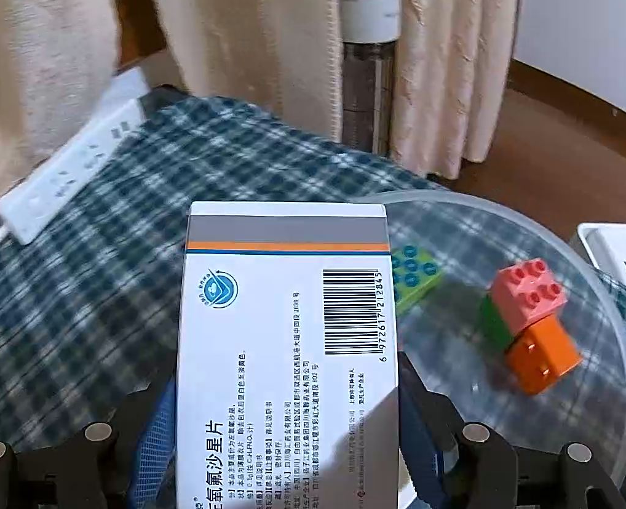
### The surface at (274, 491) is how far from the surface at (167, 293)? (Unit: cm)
17.3cm.

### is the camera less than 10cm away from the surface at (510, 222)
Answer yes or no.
No.

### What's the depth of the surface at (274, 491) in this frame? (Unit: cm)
8.7cm.

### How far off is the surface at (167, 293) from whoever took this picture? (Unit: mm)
233mm.

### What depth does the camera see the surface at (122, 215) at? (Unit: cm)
28.7cm.

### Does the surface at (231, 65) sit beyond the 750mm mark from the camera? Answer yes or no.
No.

